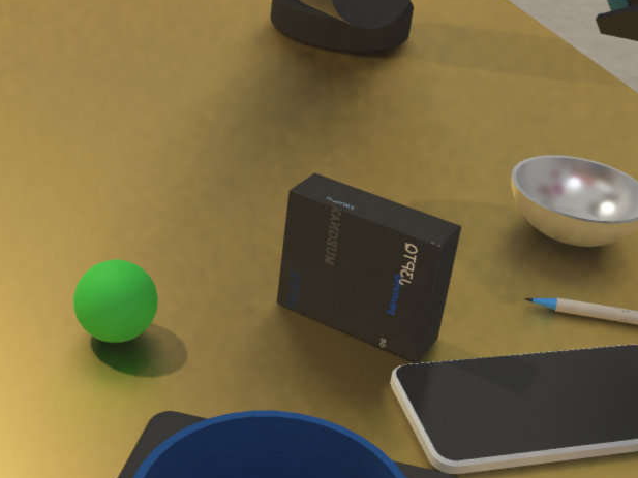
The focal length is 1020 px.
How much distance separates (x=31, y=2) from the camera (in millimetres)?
965

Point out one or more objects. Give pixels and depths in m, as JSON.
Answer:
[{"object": "pen", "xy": [614, 314], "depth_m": 0.601}, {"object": "box", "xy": [366, 264], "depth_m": 0.539}, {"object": "ball", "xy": [115, 300], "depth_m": 0.509}, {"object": "phone", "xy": [546, 407], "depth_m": 0.515}]

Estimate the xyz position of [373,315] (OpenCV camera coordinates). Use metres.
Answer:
(0.030, 0.041, 0.550)

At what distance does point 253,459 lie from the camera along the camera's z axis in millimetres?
355

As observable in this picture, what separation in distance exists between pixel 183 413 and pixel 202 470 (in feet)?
0.446

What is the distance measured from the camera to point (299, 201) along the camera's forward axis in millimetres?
544

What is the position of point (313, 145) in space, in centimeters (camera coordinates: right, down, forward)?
(-0.4, -7.1, 76.8)

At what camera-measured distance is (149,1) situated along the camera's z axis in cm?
100.7

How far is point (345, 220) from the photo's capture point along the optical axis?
21.01 inches

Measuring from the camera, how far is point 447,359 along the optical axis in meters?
0.554

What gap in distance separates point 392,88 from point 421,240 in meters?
0.393

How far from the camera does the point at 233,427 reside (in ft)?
1.131

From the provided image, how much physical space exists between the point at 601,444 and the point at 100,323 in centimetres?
25.4

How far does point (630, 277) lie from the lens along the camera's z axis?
0.652 meters

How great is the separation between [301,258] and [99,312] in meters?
0.114
